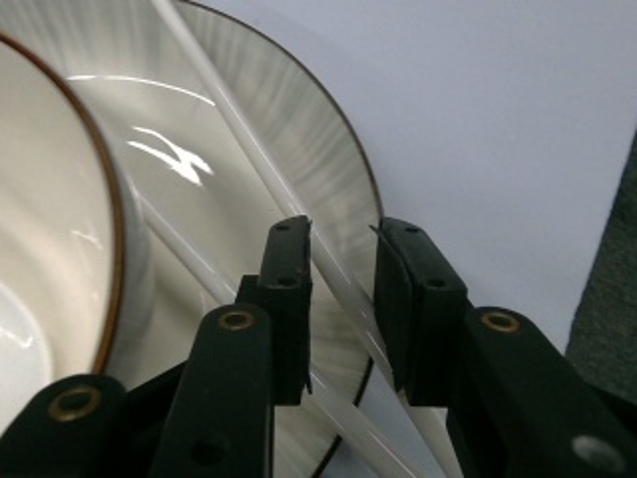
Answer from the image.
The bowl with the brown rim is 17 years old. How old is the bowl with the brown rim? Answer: The bowl is 17 years old.
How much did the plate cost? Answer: I can't tell the plate's price from the photo.
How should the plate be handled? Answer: gently, keeping it level
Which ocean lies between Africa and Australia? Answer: The Indian Ocean lies between Africa and Australia.
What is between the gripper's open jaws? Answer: a thin white stick
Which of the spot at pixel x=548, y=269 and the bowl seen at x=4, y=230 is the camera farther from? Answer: spot at pixel x=548, y=269
